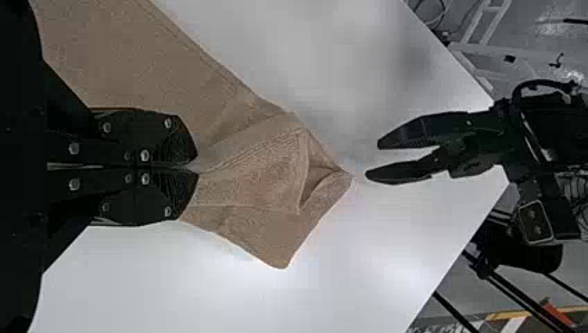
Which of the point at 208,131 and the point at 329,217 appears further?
the point at 329,217

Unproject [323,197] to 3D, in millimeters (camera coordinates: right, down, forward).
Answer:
(34, 44, 408)

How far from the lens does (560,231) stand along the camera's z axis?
31.2 cm

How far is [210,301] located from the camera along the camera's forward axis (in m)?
0.45

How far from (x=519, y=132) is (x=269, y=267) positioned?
1.272ft

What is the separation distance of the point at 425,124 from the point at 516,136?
0.456ft

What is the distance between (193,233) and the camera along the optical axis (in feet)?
1.29

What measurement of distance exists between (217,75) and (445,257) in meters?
0.67

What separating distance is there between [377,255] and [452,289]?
2803 mm

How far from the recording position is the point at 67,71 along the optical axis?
263mm

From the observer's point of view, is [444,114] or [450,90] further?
[450,90]

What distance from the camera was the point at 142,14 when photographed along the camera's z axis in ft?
0.89

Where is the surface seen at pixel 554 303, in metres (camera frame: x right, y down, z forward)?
(3.832, 2.070, 4.485)

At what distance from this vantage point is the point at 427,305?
274.9 cm

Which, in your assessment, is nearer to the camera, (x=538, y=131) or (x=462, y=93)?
(x=538, y=131)

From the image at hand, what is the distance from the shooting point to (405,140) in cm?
31.2

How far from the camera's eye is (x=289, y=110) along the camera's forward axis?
0.38 m

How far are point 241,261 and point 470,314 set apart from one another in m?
3.82

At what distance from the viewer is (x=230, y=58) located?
324mm

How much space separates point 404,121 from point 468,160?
5.55 inches

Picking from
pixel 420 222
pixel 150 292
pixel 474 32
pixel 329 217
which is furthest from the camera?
pixel 474 32

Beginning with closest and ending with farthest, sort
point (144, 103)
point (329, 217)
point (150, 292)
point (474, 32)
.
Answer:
1. point (144, 103)
2. point (150, 292)
3. point (329, 217)
4. point (474, 32)

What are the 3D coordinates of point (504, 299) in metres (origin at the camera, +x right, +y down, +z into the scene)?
(2.494, 1.624, 3.618)
